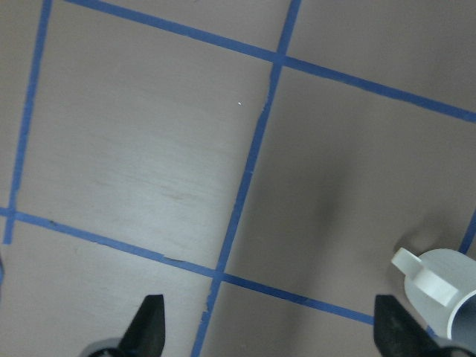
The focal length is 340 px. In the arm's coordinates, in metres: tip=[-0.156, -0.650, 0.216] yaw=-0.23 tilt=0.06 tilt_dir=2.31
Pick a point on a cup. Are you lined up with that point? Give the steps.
Cup: pixel (440, 277)
Spot straight below the gripper: (262, 214)
Gap right in the image ≈ 0.160 m
Gap up in the image ≈ -0.047 m
Image right, in the arm's axes = (cos(yaw), sin(yaw)) = (cos(-0.23), sin(-0.23)) = (0.974, -0.228)
Image up, in the arm's axes = (-sin(yaw), cos(yaw)) = (0.228, 0.974)
Move = gap right × image right + gap up × image up = 0.160 × (0.974, -0.228) + (-0.047) × (0.228, 0.974) = (0.145, -0.082) m
New position = tip + move = (-0.156, -0.650) + (0.145, -0.082) = (-0.011, -0.732) m
Length of the move = √(0.145² + (-0.082)²) = 0.167 m
Lined up (within 0.02 m)? 0.167 ≥ 0.02, so no
